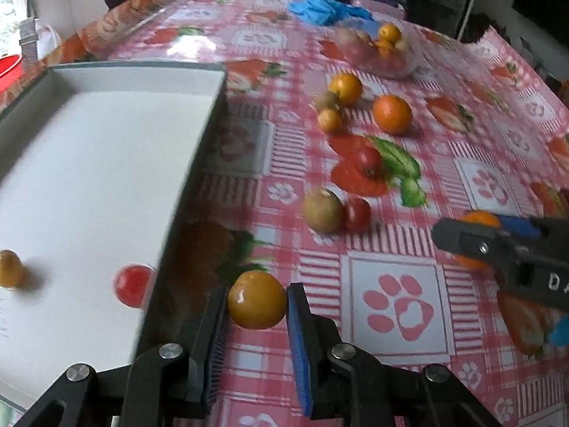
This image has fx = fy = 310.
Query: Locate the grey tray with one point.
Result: (186, 181)
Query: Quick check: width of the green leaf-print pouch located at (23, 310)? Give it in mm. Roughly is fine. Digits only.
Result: not visible
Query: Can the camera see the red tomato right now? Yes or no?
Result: yes
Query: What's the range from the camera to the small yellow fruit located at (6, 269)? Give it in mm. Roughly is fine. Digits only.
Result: 132
